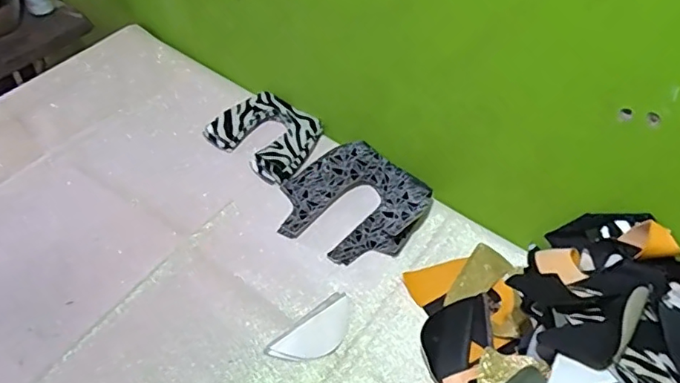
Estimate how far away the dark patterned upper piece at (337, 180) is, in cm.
80.1
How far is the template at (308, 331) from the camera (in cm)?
68.3
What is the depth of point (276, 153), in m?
0.865
